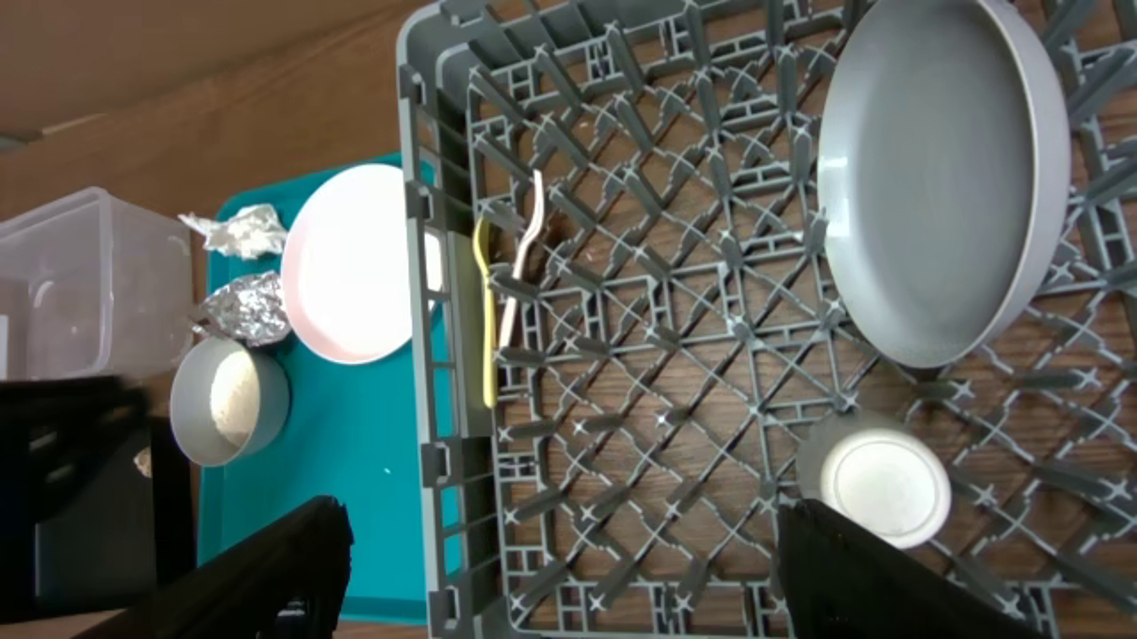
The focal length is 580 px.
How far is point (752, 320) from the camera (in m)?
0.41
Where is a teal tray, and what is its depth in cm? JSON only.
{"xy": [341, 453], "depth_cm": 53.0}
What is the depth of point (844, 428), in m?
0.31
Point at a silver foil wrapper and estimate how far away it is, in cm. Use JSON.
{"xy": [242, 309], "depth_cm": 55.9}
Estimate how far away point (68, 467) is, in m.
0.33
